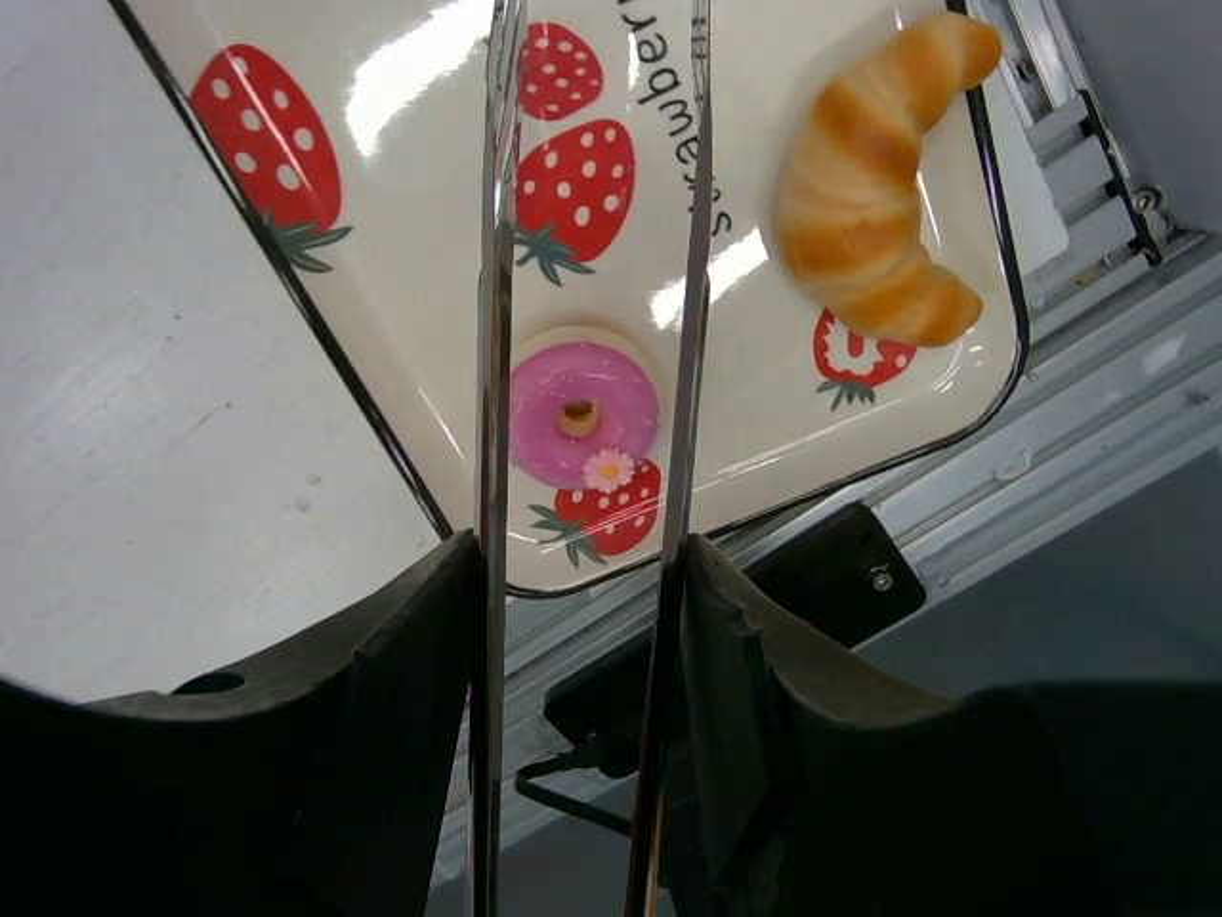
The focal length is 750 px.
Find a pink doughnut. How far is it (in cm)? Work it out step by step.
Position in the image: (579, 371)
Edges: (510, 415), (657, 415)
Size in the image = 657 − 510 = 147 px
Real size ≈ 5.8 cm
Distance from the camera = focal length × real size ÷ size in the image = 750 × 5.8 ÷ 147 = 29.6 cm
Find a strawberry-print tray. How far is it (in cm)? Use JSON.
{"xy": [333, 109], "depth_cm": 27.5}
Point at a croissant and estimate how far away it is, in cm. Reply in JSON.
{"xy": [854, 253], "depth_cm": 26.5}
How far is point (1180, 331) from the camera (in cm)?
32.9
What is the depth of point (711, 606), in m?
0.11
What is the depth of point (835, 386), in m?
0.33
